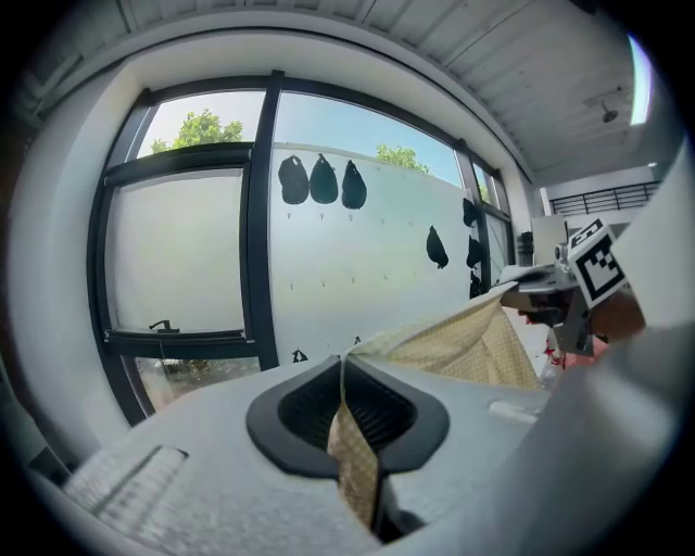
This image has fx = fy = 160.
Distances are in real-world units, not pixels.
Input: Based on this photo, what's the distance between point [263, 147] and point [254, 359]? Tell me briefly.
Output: Estimated: 92.7 cm.
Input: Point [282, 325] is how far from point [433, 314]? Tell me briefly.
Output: Best guess: 94.3 cm.
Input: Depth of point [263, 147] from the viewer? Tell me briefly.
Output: The camera is 56.0 cm from point [263, 147].
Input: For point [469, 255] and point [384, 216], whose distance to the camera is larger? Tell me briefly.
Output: point [469, 255]
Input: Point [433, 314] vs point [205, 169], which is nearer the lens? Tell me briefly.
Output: Closer: point [205, 169]
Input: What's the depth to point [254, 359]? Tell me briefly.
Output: Roughly 61.9 cm from the viewpoint.
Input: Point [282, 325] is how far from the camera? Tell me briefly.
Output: Roughly 69.7 cm from the viewpoint.
